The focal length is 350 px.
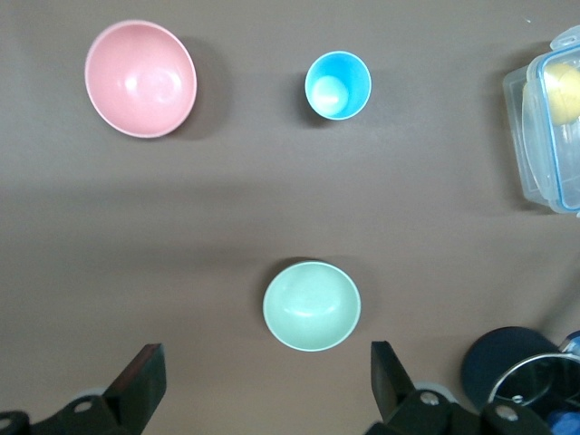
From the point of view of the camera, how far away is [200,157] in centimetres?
49.8

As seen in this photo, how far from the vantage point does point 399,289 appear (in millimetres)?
543

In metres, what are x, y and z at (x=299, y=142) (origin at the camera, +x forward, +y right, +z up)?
(0.496, 0.010, 0.108)

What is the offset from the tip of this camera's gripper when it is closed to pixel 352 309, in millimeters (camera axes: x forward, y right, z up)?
(348, 98, -73)

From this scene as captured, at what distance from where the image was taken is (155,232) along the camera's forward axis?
51.8 centimetres

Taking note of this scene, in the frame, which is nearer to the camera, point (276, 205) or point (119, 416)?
point (119, 416)

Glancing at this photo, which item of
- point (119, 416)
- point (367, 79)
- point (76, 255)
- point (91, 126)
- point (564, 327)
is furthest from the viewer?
point (564, 327)

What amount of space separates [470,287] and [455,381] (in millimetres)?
165

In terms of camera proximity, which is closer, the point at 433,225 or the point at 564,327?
the point at 433,225

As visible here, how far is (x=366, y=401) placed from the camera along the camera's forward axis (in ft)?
1.91

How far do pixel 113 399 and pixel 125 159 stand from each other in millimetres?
448

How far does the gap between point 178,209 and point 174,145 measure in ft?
0.30

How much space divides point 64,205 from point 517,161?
663 millimetres

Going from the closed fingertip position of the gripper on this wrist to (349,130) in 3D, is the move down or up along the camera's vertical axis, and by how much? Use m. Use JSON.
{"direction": "up", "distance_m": 0.184}

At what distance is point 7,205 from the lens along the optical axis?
50.6cm

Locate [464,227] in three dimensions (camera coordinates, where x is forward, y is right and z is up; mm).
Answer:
(525, 259, -14)

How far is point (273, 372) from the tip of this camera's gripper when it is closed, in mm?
447

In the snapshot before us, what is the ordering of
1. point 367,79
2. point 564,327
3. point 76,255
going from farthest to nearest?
point 564,327 > point 76,255 > point 367,79

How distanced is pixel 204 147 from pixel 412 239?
1.098 ft

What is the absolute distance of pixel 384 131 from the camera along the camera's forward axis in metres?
0.49

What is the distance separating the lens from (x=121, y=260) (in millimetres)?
526

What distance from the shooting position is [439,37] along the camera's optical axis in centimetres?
47.2

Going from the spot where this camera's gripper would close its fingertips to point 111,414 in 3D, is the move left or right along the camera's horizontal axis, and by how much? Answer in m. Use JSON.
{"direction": "left", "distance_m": 0.044}

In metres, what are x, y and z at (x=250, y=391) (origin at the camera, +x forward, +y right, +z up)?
(0.574, -0.069, -0.283)

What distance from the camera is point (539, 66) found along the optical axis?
420 millimetres

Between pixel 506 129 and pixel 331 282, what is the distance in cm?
33.5
